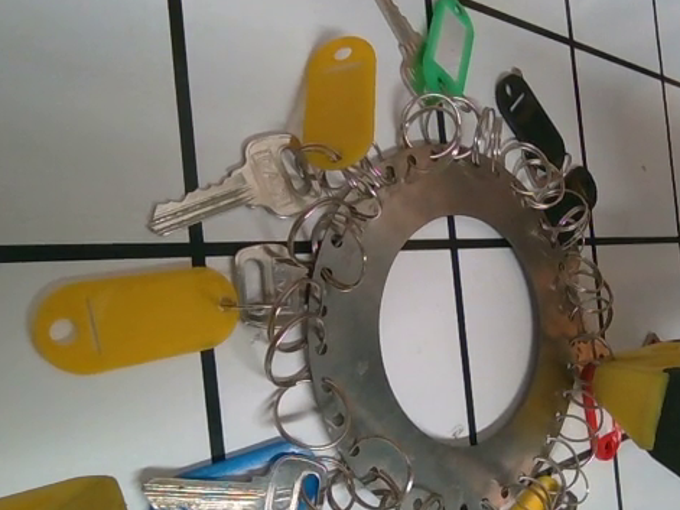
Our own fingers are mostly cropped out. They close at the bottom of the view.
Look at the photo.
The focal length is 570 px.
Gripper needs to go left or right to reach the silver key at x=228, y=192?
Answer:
left
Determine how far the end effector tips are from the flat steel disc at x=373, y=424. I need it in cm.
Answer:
approximately 9.3 centimetres
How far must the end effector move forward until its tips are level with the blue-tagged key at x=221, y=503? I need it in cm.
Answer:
approximately 4.3 centimetres
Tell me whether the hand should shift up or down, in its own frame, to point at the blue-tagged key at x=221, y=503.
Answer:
down
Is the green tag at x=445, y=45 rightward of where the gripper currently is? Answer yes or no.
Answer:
yes
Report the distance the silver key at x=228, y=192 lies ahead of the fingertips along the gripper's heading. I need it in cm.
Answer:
approximately 8.9 centimetres
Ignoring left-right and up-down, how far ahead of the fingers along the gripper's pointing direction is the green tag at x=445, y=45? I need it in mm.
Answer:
approximately 175 millimetres
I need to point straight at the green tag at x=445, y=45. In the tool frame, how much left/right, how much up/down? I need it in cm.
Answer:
right by 1.6 centimetres, up by 6.1 centimetres
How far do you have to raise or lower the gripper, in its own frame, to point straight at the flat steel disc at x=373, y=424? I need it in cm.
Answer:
down by 4.8 centimetres
